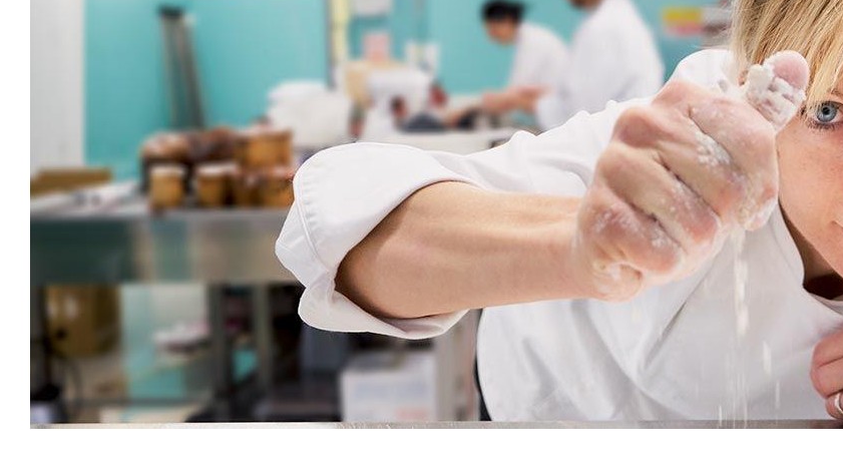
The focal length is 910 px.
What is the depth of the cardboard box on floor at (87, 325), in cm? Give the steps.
Endpoints: (46, 321), (120, 321)
Physical size ≈ 20.4 cm
Size in pixels = 120 - 46 = 74 px
Depth = focal length · physical size / size in pixels = 910 · 20.4 / 74 = 250.9 cm
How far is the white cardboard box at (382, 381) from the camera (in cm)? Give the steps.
Endpoints: (338, 385), (437, 385)
Physical size ≈ 21.9 cm
Size in pixels = 437 - 338 = 99 px
Depth = focal length · physical size / size in pixels = 910 · 21.9 / 99 = 201.3 cm
